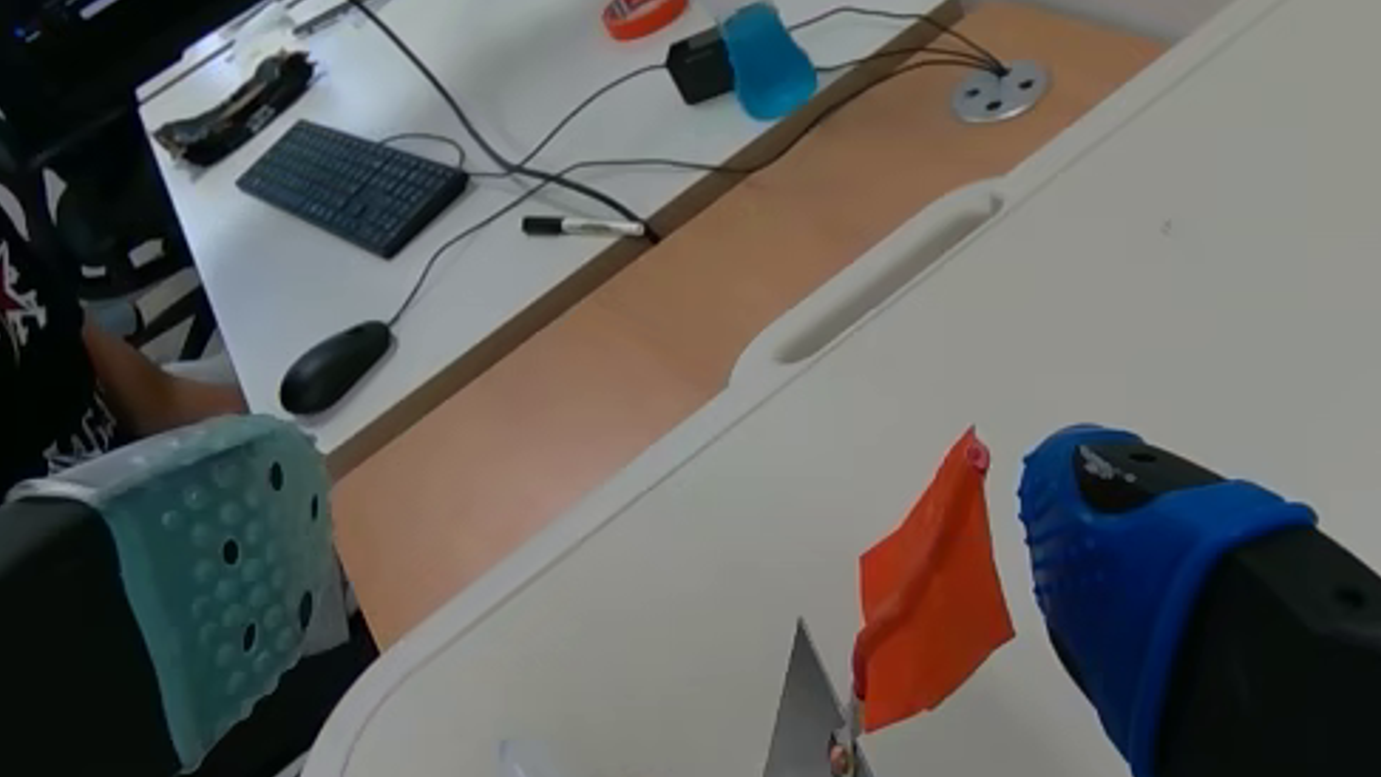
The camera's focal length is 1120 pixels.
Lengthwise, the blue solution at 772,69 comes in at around 0.086 metres.
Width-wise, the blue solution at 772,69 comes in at 0.057 metres.
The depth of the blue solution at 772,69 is 0.895 metres.
